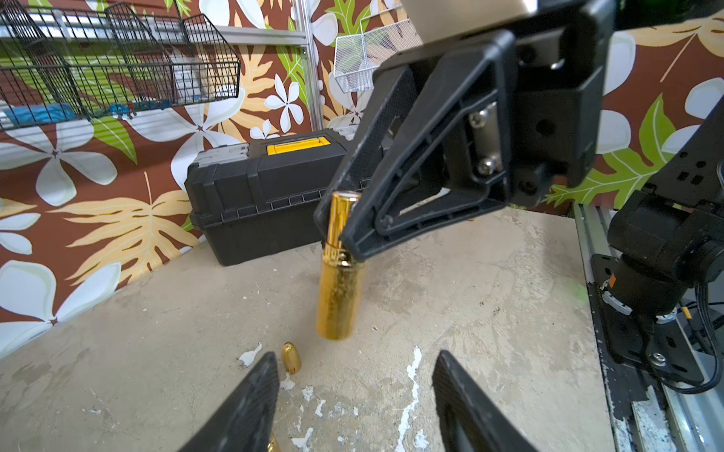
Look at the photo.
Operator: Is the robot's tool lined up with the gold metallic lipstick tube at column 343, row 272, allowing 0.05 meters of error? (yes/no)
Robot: yes
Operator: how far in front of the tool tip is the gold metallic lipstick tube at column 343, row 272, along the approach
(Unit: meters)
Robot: The fingertips would come level with the gold metallic lipstick tube at column 343, row 272 after a forward move of 0.02 meters.
